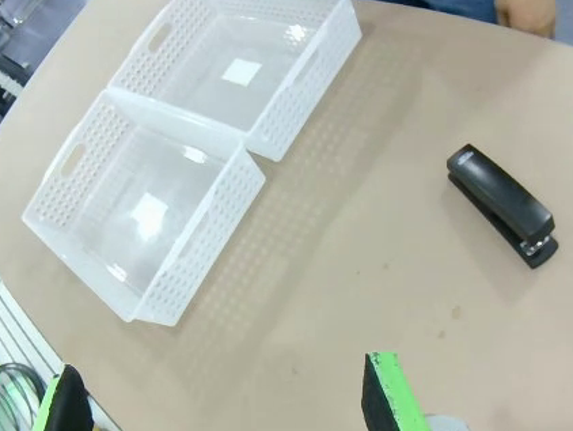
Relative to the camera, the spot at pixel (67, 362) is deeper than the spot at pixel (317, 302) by 11.1 centimetres.
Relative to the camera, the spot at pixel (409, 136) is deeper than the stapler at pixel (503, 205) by 12.6 centimetres.
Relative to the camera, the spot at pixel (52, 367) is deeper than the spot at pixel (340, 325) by 33.7 centimetres.
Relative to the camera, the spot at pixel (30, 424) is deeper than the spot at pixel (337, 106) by 20.2 centimetres.
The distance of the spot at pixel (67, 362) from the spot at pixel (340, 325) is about 36.3 centimetres.
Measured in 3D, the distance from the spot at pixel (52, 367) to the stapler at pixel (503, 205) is 76.3 centimetres.
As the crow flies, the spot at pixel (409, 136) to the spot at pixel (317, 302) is 19.0 centimetres.
